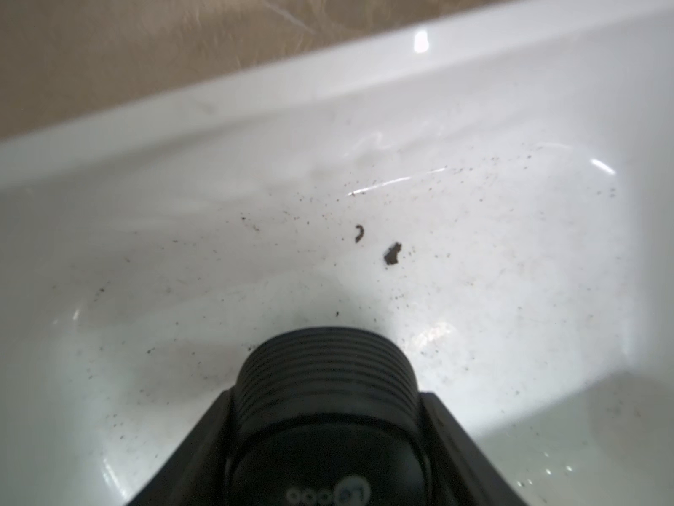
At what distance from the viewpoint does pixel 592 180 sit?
104mm

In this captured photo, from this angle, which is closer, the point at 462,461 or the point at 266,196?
the point at 462,461

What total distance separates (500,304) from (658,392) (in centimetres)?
8.4

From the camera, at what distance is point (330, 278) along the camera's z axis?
10.0cm

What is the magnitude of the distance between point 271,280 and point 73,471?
0.097 m

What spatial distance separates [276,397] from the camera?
0.074 meters

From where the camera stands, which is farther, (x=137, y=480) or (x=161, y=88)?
(x=137, y=480)

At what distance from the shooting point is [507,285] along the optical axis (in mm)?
108

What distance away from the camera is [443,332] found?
0.108m

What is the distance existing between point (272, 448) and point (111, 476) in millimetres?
82

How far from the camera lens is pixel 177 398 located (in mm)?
102

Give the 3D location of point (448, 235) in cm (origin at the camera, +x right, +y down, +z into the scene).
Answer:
(4.0, -0.6, 10.2)

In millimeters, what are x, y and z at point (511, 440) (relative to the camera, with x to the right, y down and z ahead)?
(72, 72, 120)

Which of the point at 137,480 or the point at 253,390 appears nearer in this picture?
the point at 253,390

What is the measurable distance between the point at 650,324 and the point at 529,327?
5.2 cm

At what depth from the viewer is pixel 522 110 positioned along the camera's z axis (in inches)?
3.78

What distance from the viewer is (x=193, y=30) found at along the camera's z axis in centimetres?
8.3
